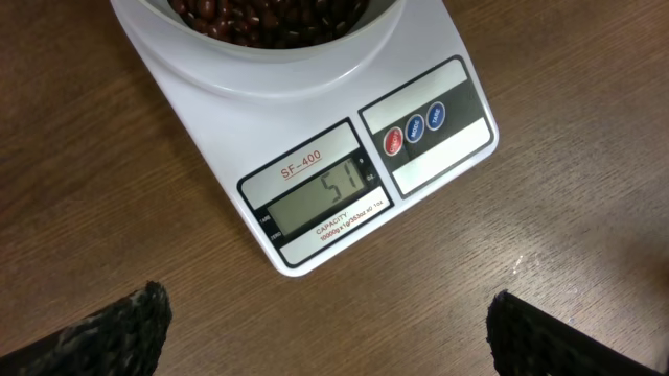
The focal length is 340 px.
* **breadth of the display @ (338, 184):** 1.8 centimetres
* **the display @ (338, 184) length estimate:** 5.1 centimetres
